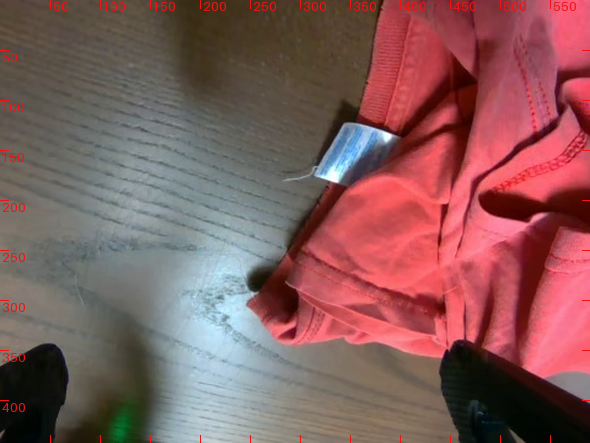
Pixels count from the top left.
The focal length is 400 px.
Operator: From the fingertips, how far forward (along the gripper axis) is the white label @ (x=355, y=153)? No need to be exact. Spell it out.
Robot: one hundred twenty-two millimetres
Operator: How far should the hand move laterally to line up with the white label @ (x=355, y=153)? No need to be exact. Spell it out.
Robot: right: fifty millimetres
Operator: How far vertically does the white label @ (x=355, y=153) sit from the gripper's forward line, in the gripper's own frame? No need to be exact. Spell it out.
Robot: up: sixteen millimetres
